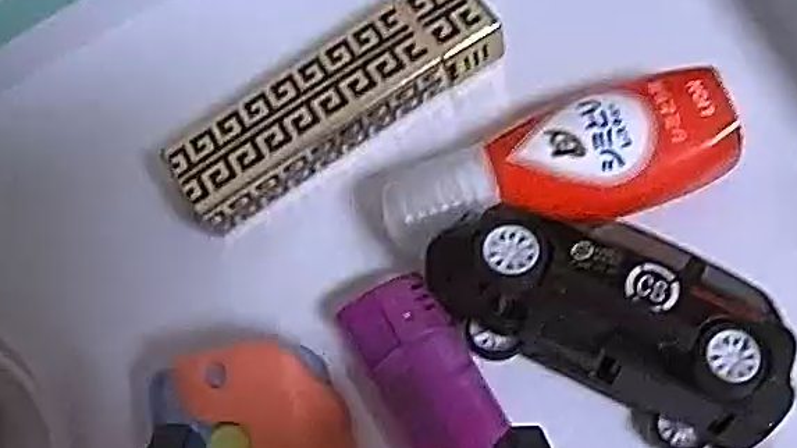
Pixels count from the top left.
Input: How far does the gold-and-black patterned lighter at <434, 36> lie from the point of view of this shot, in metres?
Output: Approximately 0.184 metres.
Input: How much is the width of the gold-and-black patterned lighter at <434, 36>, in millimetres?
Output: Looks like 24 millimetres.
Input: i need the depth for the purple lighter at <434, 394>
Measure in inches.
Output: Roughly 6.6 inches.
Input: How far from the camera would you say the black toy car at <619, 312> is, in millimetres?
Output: Around 144 millimetres.
